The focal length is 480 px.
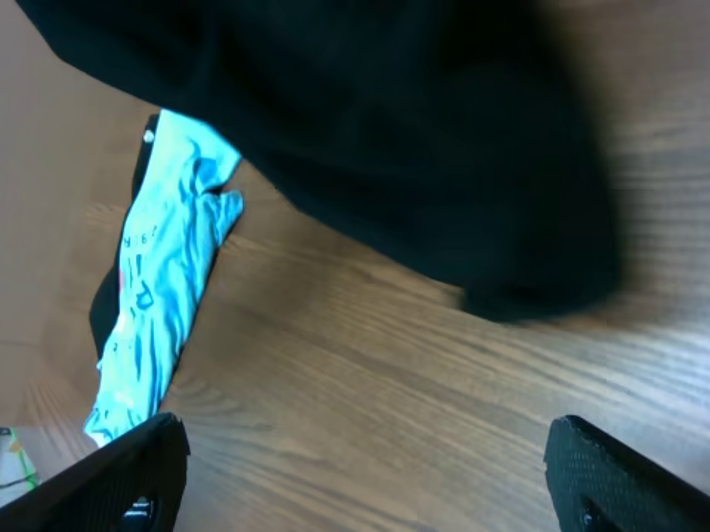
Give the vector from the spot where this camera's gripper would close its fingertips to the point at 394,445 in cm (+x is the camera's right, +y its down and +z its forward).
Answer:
(2.7, 9.7, 25.6)

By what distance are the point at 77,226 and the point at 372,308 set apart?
69.1cm

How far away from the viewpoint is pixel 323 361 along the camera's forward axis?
1.361 feet

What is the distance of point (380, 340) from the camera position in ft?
1.25

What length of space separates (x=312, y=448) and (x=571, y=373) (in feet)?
0.72

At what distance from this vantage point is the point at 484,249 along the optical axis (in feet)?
0.98

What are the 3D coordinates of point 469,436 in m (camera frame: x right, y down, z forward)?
(0.076, 0.113, 0.316)

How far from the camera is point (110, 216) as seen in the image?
775mm

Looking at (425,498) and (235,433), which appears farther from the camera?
(235,433)

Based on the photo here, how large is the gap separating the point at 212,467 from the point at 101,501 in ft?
1.49

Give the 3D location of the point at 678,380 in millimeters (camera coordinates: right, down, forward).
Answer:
(172, 61, 250)

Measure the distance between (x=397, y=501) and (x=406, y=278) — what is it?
163mm

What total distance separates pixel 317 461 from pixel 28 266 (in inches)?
27.38

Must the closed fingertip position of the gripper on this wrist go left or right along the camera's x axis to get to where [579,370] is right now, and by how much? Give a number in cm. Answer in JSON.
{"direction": "right", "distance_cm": 13.2}

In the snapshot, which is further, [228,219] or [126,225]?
[126,225]

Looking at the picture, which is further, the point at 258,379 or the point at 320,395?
the point at 258,379

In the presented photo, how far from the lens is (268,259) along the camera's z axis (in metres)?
0.50

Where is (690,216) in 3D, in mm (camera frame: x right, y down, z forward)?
(189, -28, 264)

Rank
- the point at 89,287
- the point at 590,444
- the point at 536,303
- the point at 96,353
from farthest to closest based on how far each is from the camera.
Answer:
the point at 89,287 > the point at 96,353 > the point at 536,303 > the point at 590,444

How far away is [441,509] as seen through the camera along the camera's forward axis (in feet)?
1.04

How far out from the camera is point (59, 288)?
0.85 meters

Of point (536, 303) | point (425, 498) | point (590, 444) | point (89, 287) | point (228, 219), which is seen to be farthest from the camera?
point (89, 287)

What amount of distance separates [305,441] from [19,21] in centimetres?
75.6

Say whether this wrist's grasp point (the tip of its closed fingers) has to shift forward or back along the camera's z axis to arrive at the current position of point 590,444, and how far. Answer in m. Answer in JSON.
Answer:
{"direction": "back", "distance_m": 0.019}

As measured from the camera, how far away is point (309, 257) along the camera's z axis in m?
0.46

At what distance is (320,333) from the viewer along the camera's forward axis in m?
0.42

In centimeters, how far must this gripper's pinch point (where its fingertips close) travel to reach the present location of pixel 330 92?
22.3
